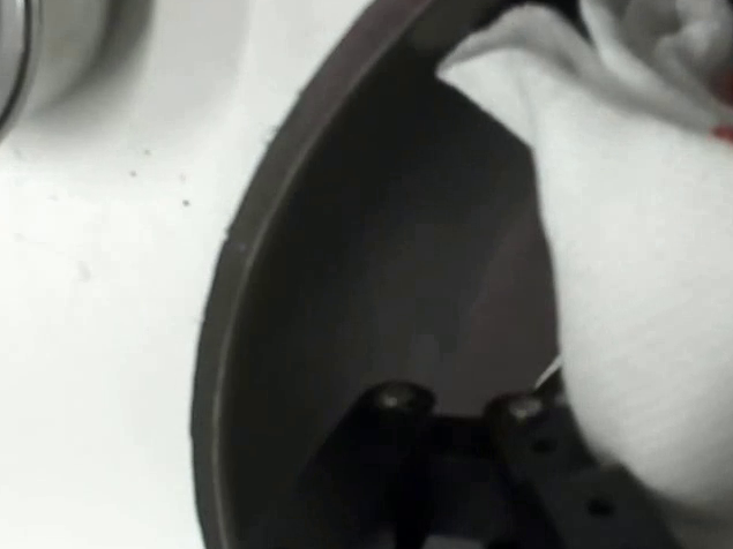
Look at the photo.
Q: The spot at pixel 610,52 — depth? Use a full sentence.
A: Seen from the camera, the spot at pixel 610,52 lies at a depth of 12.6 cm.
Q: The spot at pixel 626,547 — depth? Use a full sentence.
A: Seen from the camera, the spot at pixel 626,547 lies at a depth of 8.8 cm.
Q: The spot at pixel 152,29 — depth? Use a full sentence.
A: Seen from the camera, the spot at pixel 152,29 lies at a depth of 21.3 cm.
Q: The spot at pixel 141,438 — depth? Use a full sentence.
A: Seen from the camera, the spot at pixel 141,438 lies at a depth of 28.0 cm.
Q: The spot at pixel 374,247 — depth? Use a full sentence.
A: Seen from the camera, the spot at pixel 374,247 lies at a depth of 18.4 cm.
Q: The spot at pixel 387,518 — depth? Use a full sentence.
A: Seen from the camera, the spot at pixel 387,518 lies at a depth of 10.8 cm.
